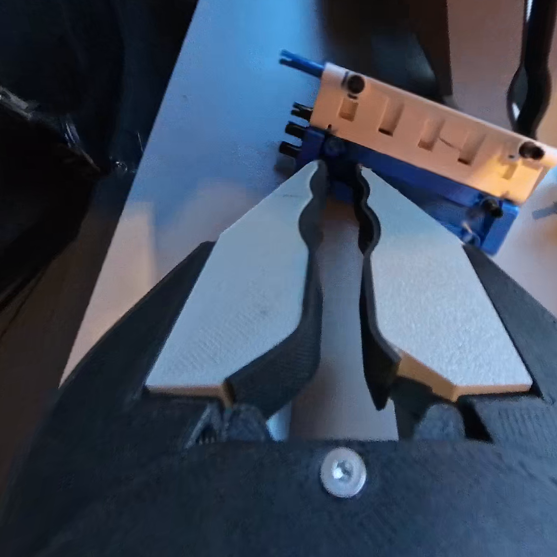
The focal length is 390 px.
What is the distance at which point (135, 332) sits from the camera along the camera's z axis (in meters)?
0.08

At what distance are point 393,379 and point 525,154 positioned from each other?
3.94 inches

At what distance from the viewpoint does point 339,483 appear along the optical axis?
0.191ft

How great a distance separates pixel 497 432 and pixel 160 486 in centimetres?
4.7

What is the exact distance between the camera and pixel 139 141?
246 millimetres

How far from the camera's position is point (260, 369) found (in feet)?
0.23

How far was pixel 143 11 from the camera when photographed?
25.2 centimetres

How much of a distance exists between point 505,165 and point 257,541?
130mm

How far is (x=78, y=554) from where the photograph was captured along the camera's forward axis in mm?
53

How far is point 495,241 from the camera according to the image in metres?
0.14

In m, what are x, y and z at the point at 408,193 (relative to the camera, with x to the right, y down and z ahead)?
(0.052, -0.034, 0.143)

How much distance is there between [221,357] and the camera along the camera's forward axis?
0.07 meters

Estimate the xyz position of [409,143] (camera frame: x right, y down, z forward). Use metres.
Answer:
(0.048, -0.048, 0.127)

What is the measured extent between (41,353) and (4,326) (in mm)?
23

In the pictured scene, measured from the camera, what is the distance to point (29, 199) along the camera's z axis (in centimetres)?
19.1

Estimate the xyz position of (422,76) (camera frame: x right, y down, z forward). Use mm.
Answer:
(71, -99, 166)
